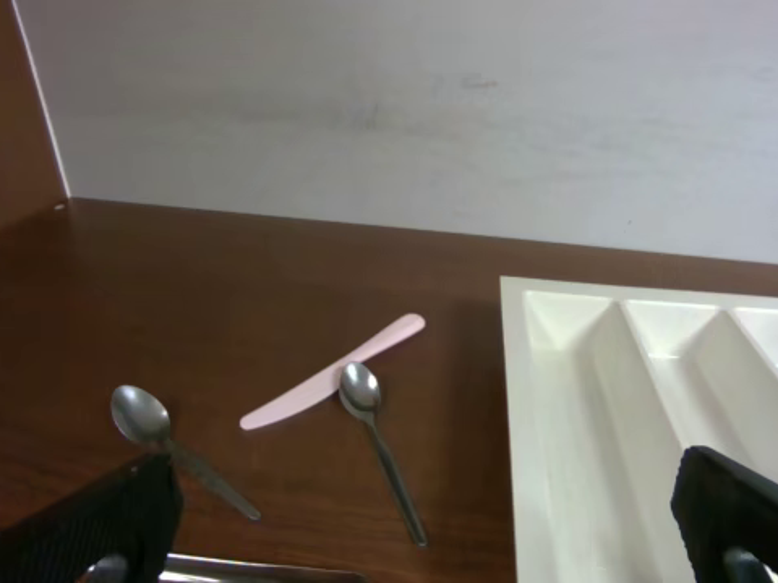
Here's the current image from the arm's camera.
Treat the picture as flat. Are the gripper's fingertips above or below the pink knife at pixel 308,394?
Below.
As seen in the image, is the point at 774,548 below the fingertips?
Yes.
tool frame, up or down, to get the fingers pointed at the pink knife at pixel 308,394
down
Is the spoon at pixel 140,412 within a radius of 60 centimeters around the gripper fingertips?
Yes.
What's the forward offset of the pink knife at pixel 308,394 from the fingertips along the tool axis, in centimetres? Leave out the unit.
22.5
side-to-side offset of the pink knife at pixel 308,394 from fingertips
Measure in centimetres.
8.5 to the left
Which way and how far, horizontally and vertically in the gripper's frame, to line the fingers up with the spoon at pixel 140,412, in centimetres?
17.8 to the left and 13.4 down
